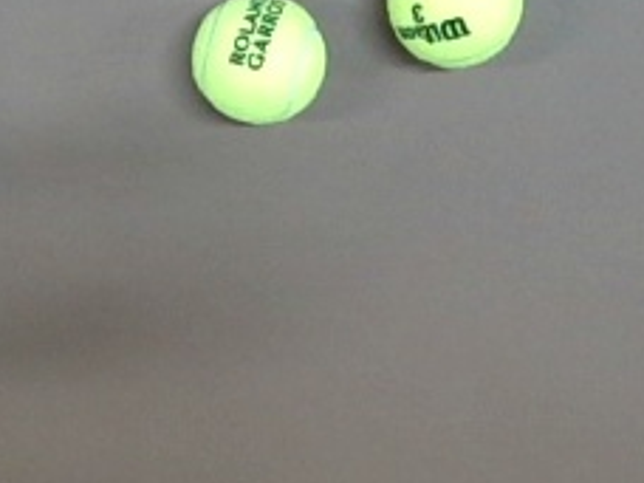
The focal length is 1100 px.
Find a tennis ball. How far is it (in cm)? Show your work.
Position in the image: (255, 55)
Opposite edges: (193, 57), (323, 57)
Size in the image = 323 - 193 = 130 px
Actual size ≈ 6.5 cm
Distance from the camera = focal length · actual size / size in the image = 1100 · 6.5 / 130 = 55.0 cm
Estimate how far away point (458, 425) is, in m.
0.638
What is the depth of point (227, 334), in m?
0.630
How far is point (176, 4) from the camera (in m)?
0.595
